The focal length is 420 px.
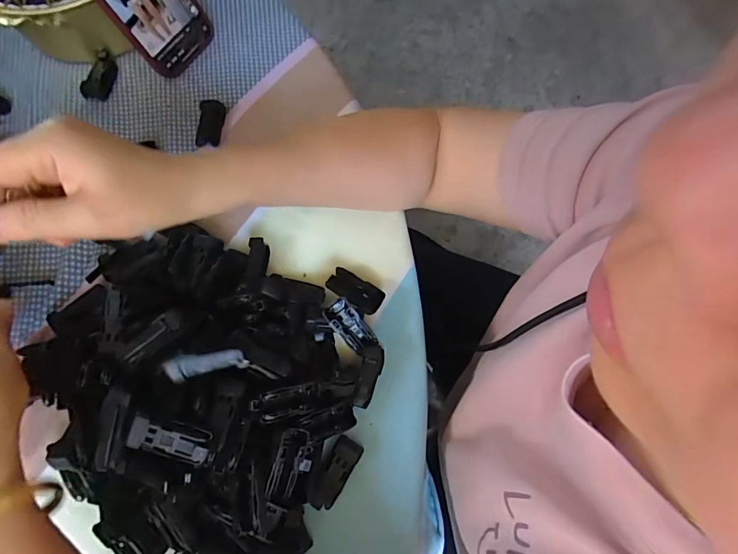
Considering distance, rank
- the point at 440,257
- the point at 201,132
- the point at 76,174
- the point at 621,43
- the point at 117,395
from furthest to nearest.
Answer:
the point at 621,43 > the point at 440,257 > the point at 201,132 > the point at 117,395 > the point at 76,174

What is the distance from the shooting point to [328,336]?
0.321 metres

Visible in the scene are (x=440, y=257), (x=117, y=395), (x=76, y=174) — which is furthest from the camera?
(x=440, y=257)

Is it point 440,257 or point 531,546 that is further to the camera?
point 440,257

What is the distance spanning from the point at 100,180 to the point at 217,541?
0.218 meters

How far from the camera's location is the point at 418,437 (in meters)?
0.352

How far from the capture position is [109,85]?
0.416 m

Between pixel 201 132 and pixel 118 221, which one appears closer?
pixel 118 221

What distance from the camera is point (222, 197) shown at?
265mm

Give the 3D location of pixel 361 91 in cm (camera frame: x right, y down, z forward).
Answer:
(-2.4, -58.7, 134.6)

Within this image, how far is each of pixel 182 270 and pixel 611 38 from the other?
65.95 inches

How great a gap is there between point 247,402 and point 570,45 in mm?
1685

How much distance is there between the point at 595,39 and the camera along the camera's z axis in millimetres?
1446

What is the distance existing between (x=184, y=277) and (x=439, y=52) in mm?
1437

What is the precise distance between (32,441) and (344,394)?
9.14 inches

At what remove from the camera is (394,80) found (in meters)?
1.408

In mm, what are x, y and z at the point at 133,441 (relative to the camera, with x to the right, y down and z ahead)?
(-133, 92, 239)

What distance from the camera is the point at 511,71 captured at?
1463 mm

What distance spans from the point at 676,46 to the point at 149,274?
171.7cm

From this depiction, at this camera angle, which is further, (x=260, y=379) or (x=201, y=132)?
(x=201, y=132)

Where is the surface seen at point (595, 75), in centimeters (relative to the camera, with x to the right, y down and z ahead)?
(76.7, -68.4, 144.1)

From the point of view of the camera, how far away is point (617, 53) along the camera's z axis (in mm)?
1414

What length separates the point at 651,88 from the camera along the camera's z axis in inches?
57.21
